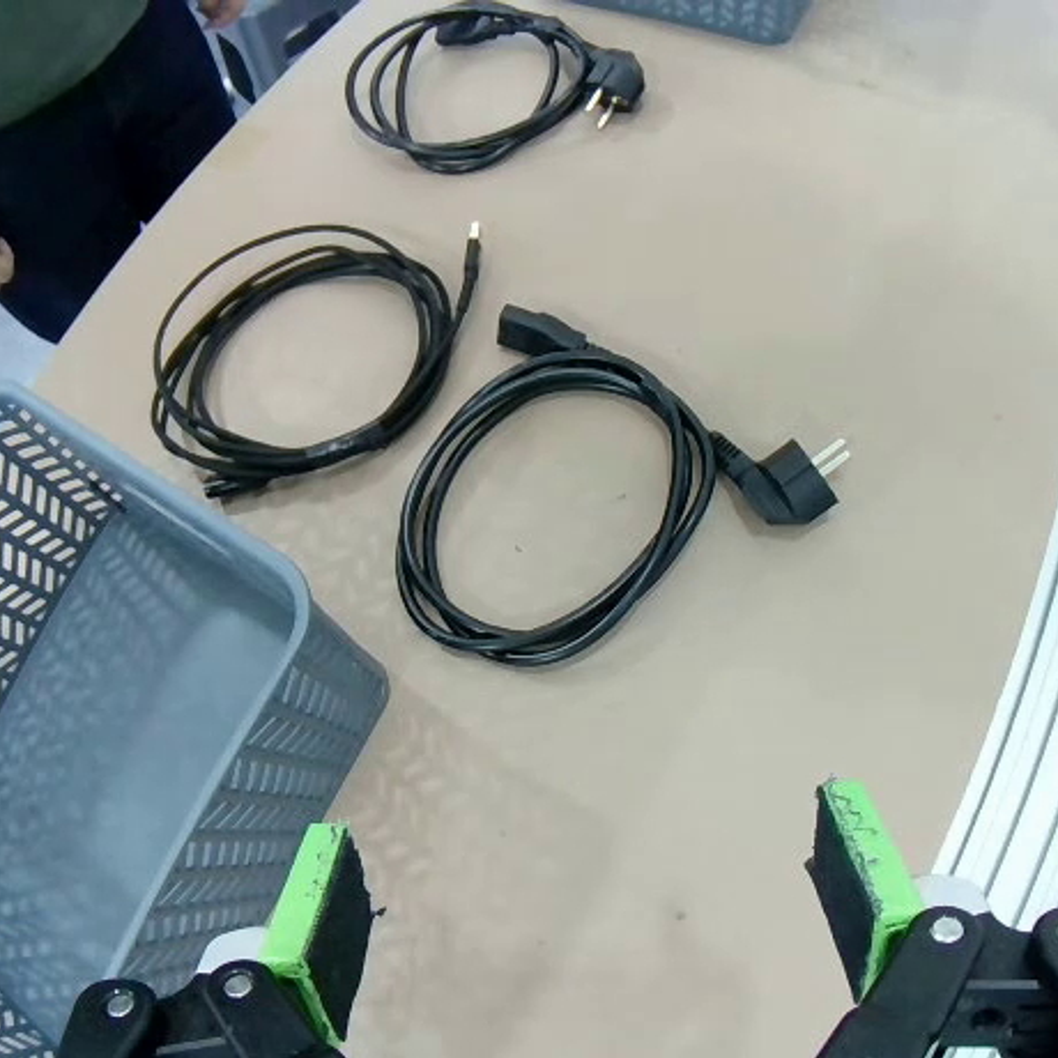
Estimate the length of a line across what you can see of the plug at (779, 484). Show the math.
Physical span ≈ 3.5 cm
Edges: (777, 523), (781, 447)
Span in the image = sqrt((781 - 777)^2 + (523 - 447)^2) = 76 px
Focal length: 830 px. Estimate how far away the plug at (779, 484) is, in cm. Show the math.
Distance from the camera = focal length * physical span / span in the image = 830 * 3.5 / 76 = 38.2 cm
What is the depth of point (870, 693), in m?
0.365
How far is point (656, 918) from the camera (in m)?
0.342
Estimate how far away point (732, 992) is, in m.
0.329
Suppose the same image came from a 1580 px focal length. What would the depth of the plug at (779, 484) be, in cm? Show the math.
Distance from the camera = focal length * physical span / span in the image = 1580 * 3.5 / 76 = 72.8 cm
